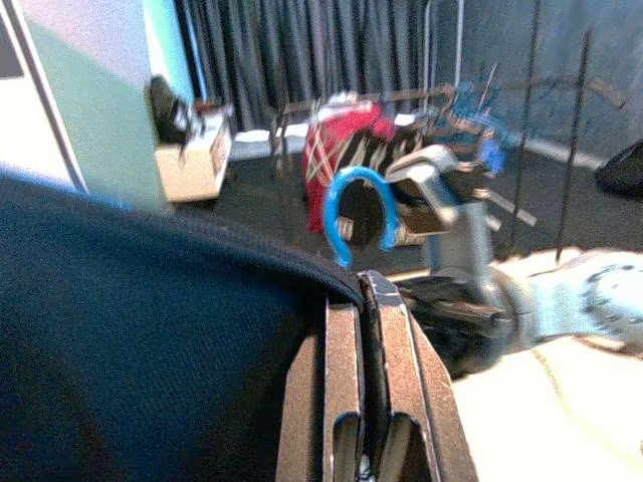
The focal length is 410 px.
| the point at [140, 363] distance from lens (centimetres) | 9.1 |
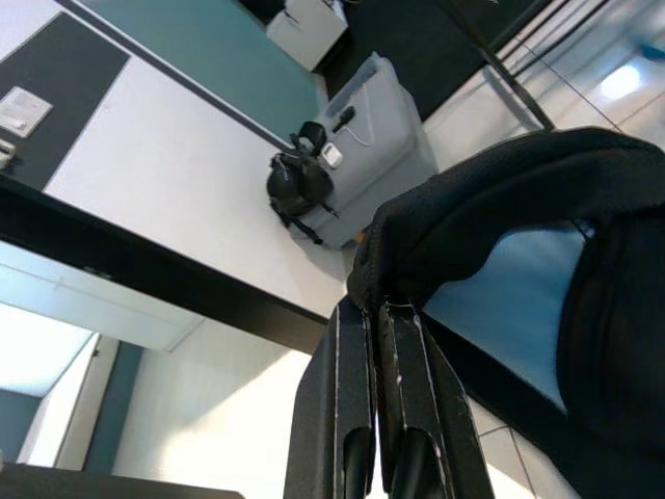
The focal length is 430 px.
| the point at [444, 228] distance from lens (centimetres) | 9.8 |
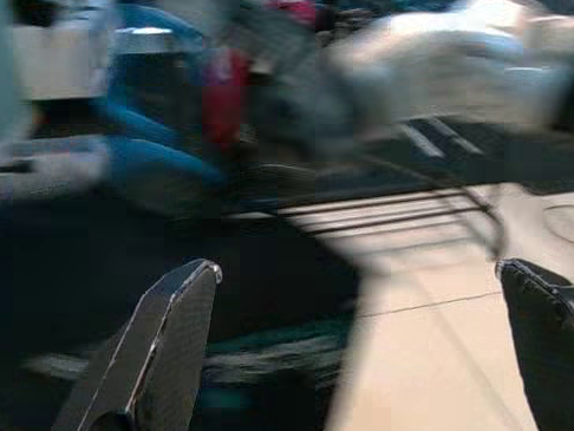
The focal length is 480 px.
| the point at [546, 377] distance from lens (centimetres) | 8.3 |
